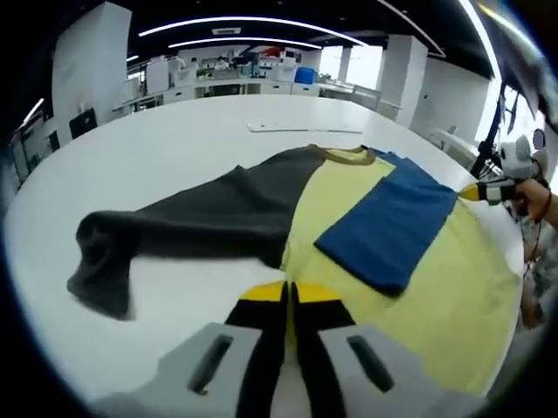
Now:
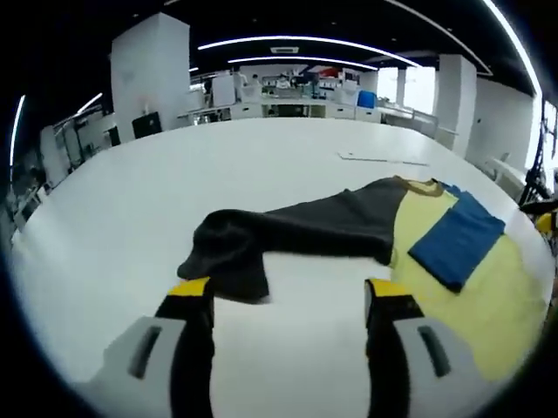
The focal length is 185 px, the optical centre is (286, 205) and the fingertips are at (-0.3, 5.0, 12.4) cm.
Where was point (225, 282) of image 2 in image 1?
[91, 297]
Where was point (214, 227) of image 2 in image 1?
[84, 234]
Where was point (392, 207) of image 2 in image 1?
[299, 183]
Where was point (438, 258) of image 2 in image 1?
[363, 247]
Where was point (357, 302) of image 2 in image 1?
[219, 316]
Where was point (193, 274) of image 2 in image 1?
[74, 288]
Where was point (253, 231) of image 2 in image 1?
[116, 236]
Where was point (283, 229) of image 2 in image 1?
[149, 229]
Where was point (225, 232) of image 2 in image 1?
[91, 240]
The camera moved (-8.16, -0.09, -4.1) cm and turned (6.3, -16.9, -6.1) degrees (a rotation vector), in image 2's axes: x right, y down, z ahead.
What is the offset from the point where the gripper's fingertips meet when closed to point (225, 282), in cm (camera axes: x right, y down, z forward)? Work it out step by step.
Match in image 1: (91, 297)
Lens distortion: too large to triangulate
Estimated depth ~ 15.6 cm
Right of the camera ~ -5.8 cm
Down from the camera ~ 7.2 cm
From the fingertips = (right, down, depth) - fingertips = (-5.8, 7.2, 15.6) - (-0.3, 5.0, 12.4) = (-5.5, 2.2, 3.2) cm
Between the fingers? no
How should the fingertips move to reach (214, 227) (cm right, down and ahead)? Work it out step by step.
Match in image 1: (84, 234)
Lens distortion: too large to triangulate
Estimated depth ~ 18.2 cm
Right of the camera ~ -7.7 cm
Down from the camera ~ 2.3 cm
From the fingertips = (right, down, depth) - fingertips = (-7.7, 2.3, 18.2) - (-0.3, 5.0, 12.4) = (-7.4, -2.7, 5.8) cm
Between the fingers? no
